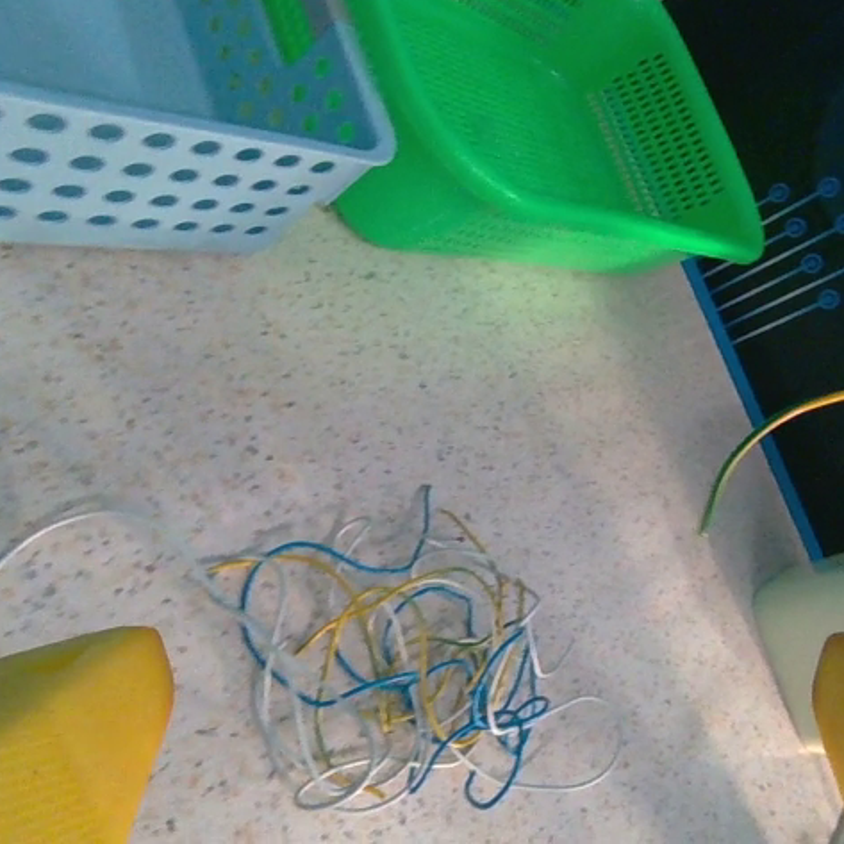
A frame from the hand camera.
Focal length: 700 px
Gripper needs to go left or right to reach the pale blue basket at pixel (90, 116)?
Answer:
left
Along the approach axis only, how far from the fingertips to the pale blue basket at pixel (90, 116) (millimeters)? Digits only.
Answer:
124
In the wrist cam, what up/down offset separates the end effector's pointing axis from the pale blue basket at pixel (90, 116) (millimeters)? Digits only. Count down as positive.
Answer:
-61
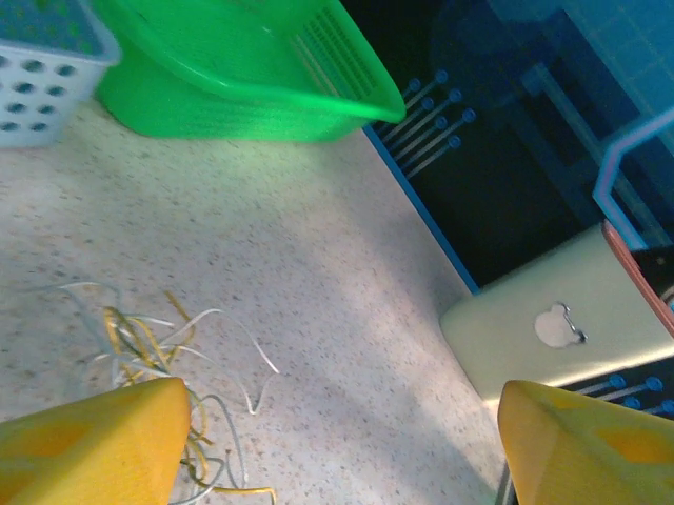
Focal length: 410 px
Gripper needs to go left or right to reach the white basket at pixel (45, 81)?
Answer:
left
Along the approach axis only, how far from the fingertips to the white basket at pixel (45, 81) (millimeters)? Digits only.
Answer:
153
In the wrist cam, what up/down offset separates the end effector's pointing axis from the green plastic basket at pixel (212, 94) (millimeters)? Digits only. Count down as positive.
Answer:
-43
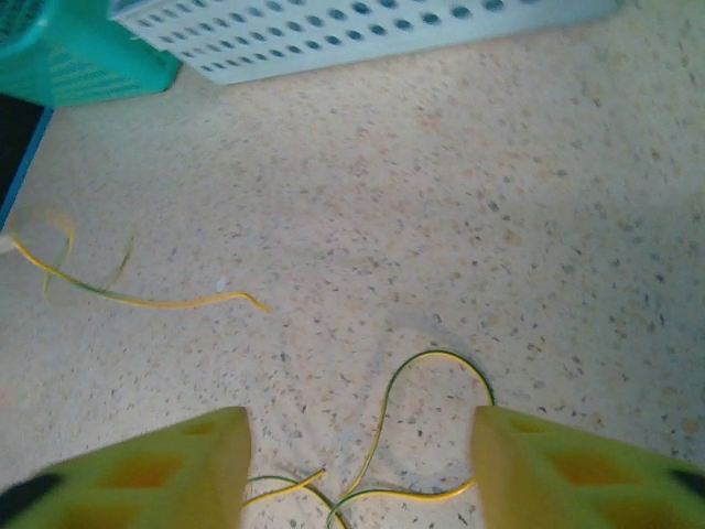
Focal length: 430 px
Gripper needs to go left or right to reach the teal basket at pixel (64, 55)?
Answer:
left
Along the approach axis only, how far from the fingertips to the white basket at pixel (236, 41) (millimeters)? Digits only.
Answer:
223
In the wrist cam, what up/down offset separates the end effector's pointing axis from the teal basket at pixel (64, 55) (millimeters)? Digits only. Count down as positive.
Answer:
-74
